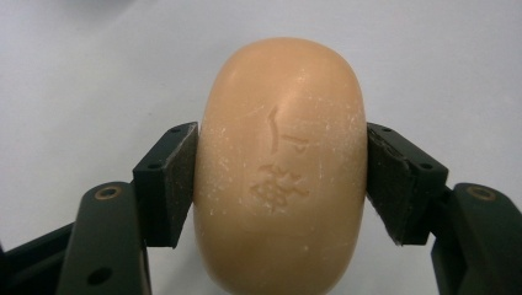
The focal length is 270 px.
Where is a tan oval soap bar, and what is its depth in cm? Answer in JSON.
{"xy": [280, 187], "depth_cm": 7.9}
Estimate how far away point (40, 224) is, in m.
0.139
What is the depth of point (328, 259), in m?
0.083
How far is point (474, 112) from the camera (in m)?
0.165
